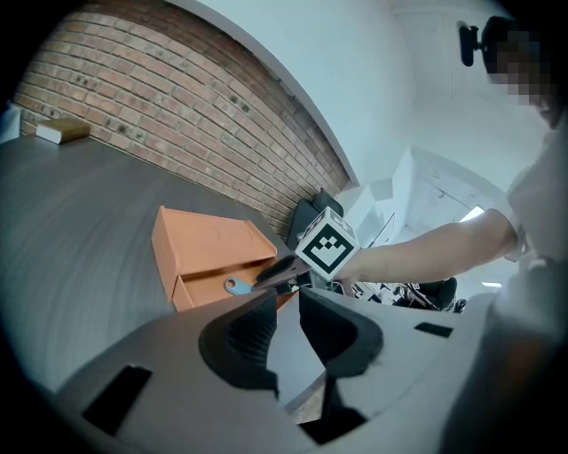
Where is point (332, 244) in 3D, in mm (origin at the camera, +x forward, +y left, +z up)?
(169, -62, -26)

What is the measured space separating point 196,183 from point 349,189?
121.7 cm

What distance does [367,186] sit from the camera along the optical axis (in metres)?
1.092

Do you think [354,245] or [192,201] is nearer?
[354,245]

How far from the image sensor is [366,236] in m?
1.979

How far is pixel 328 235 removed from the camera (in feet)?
0.552

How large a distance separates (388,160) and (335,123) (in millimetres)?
705

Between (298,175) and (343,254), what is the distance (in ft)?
2.630

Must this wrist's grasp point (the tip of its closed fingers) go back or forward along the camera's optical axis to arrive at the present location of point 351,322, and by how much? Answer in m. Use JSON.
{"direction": "back", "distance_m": 0.058}

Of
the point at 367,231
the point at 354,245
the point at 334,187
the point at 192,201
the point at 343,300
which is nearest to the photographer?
the point at 343,300

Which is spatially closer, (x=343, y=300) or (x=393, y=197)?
(x=343, y=300)

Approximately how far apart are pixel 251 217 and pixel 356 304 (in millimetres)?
647

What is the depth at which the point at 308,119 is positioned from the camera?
0.678m

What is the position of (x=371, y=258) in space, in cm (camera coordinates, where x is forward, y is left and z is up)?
(18.8, -13.7, -5.4)

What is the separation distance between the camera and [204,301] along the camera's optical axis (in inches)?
7.05

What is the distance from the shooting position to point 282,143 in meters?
0.696

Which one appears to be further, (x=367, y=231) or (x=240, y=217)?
(x=367, y=231)

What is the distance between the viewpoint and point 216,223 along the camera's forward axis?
281mm

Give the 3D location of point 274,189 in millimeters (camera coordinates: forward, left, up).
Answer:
(839, 65, 224)

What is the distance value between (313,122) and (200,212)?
2.649ft

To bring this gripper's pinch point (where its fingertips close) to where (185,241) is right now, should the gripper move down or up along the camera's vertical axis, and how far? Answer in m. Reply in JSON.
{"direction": "up", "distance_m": 0.026}

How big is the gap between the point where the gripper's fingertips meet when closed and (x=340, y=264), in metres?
0.090

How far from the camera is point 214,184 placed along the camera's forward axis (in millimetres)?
629

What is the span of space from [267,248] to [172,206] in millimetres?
311

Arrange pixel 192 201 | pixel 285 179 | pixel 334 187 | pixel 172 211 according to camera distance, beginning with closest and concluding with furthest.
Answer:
1. pixel 172 211
2. pixel 192 201
3. pixel 285 179
4. pixel 334 187

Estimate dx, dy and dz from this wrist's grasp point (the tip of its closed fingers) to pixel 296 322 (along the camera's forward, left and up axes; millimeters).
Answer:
(153, -19, -168)

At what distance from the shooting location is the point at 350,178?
3.887 feet
